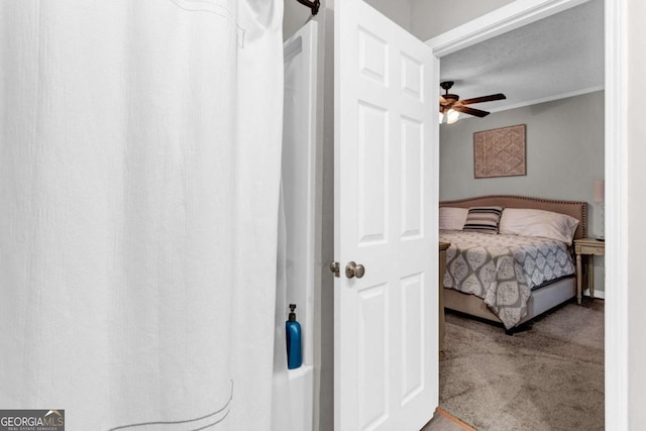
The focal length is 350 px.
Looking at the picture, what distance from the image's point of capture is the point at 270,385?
4.09 feet

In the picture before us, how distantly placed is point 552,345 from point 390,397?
215 cm

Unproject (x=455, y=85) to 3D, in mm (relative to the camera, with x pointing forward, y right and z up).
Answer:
(4285, 1646, 1614)

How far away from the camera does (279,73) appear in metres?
1.33

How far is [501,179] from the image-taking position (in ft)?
17.6

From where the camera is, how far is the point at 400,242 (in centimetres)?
164

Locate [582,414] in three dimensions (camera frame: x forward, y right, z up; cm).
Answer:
(199, 150, -115)

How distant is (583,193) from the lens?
176 inches

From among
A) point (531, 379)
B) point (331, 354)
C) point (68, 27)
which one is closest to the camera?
point (68, 27)

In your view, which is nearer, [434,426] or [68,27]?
[68,27]

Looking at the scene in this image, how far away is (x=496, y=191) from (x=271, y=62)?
506cm

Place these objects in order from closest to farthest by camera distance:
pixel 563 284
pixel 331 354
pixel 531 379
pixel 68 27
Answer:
pixel 68 27, pixel 331 354, pixel 531 379, pixel 563 284

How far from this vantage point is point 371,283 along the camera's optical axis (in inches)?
58.1

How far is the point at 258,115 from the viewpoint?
1282mm

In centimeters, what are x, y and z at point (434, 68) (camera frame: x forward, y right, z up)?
(198, 64, 85)

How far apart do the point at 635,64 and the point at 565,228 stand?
12.0ft

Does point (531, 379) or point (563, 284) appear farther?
point (563, 284)

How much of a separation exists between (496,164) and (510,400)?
406 centimetres

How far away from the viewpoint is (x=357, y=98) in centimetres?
141

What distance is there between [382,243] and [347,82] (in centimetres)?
69

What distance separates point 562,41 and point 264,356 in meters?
3.67

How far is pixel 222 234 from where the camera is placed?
104cm
